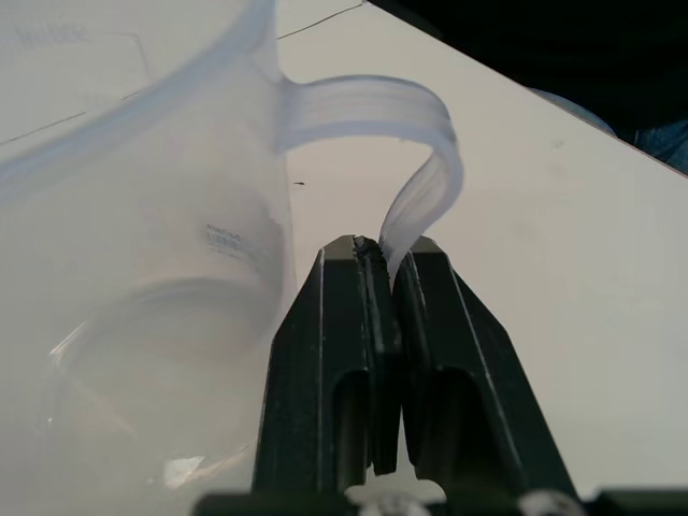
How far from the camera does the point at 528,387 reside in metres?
0.06

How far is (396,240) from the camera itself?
75 mm

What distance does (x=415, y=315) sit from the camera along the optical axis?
0.06 metres

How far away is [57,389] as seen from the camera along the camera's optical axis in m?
0.13

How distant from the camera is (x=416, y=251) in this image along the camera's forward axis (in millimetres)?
72

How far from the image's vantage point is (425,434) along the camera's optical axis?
0.212 feet

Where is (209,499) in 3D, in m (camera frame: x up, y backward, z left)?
(-0.032, -0.055, 0.018)

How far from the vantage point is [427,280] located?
2.66 inches

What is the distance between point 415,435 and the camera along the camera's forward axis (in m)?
0.07

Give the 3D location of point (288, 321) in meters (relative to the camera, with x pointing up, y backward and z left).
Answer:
(-0.010, -0.065, 0.009)

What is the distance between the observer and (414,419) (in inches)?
2.53

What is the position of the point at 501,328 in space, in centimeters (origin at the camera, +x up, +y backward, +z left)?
(-1.1, -6.5, -2.4)
